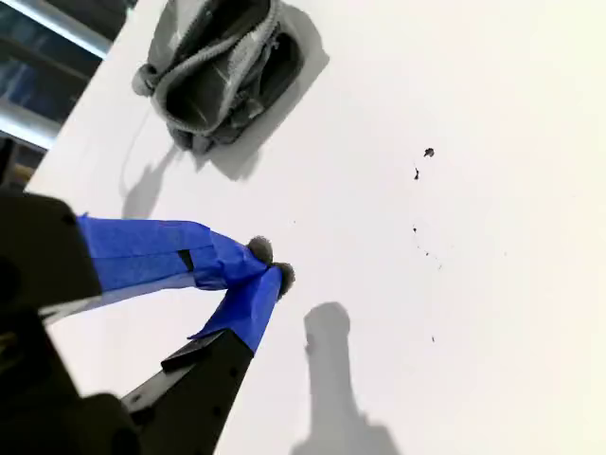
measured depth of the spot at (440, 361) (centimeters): 11.8
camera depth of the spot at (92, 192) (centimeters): 42.4
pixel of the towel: (218, 72)
